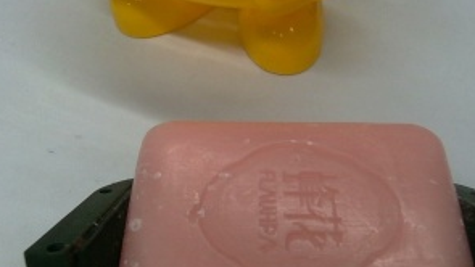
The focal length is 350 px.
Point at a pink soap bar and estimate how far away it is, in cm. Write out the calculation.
Pixel: (295, 243)
Edges: (126, 233), (464, 233)
Span in pixels = 464 - 126 = 338 px
Physical span ~ 7.1 cm
Distance = focal length * physical span / span in pixels = 350 * 7.1 / 338 = 7.4 cm
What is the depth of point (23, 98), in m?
0.13
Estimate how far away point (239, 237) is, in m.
0.07
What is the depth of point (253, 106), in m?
0.13
